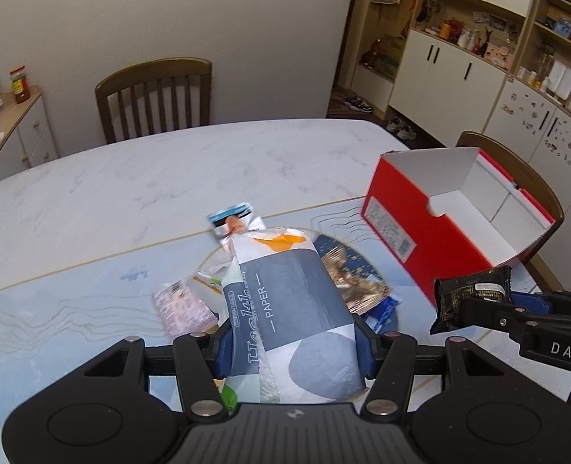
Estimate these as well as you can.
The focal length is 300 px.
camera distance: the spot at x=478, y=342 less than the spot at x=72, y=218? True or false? true
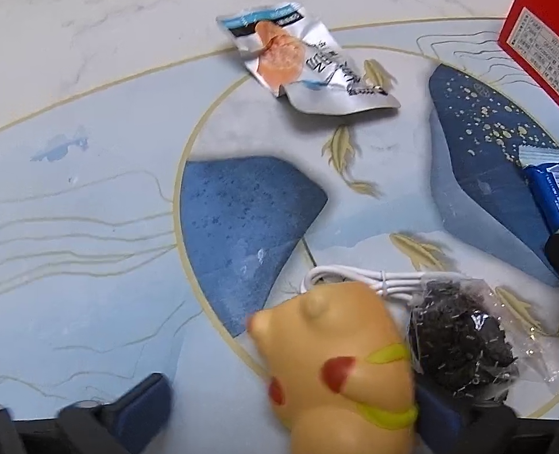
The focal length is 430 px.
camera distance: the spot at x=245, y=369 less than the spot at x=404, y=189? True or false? true
